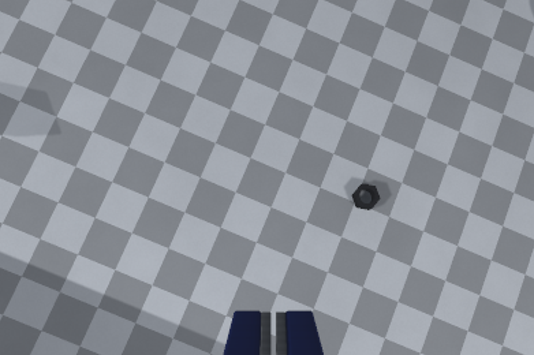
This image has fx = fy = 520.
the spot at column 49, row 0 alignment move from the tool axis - 9 cm left, 6 cm up.
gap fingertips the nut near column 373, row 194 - 12 cm.
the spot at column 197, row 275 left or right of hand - Left.
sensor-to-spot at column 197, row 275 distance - 21 cm.
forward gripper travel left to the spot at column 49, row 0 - 15 cm.
